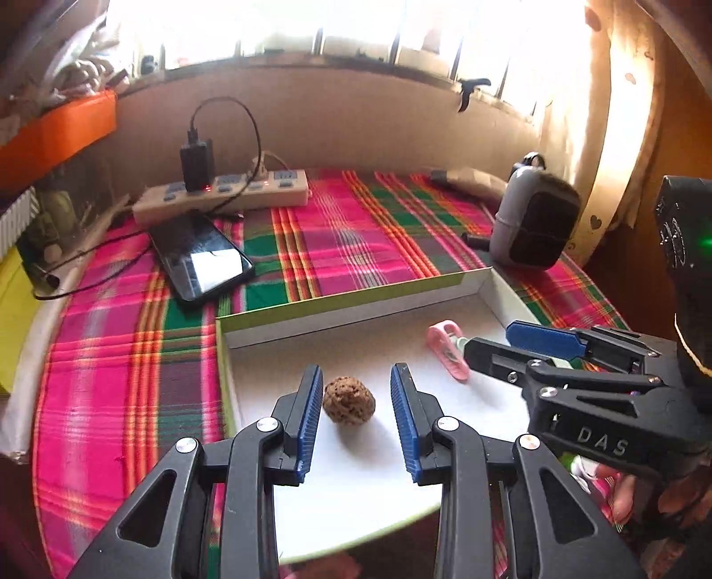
Operator: Farther one, the point at (213, 359) or the point at (268, 149)?
A) the point at (213, 359)
B) the point at (268, 149)
Robot: B
Operator: Depth estimate for the point at (382, 99), please.
A) 0.410 m
B) 0.191 m
C) 0.280 m
D) 0.131 m
Robot: A
Operator: Of the point at (393, 262) and the point at (159, 451), which one is farther from the camera?
A) the point at (159, 451)
B) the point at (393, 262)
Robot: B
